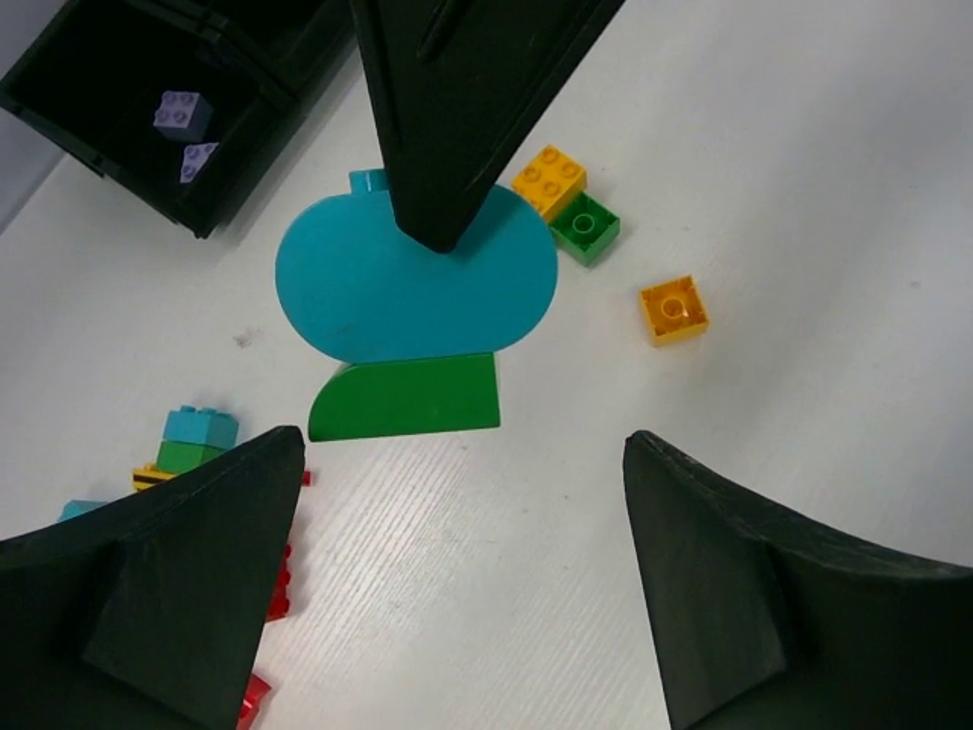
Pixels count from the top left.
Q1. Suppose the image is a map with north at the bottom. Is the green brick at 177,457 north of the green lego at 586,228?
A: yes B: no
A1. A

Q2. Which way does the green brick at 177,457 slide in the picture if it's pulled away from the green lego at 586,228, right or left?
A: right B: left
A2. B

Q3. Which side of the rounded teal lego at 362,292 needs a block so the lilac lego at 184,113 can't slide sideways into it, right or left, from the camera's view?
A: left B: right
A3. A

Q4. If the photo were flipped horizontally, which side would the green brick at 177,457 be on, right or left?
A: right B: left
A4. A

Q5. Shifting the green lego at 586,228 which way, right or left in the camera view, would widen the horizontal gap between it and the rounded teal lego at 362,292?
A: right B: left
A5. A

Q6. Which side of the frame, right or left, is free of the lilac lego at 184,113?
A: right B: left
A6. A

